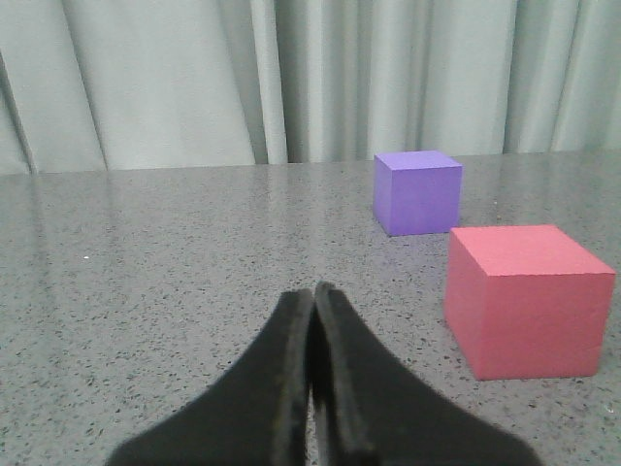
> What width must the gripper clear to close on the purple cube seen at (417, 190)?
About 79 millimetres.
> which is nearer, the red-pink cube seen at (524, 298) or the purple cube seen at (417, 190)
The red-pink cube.
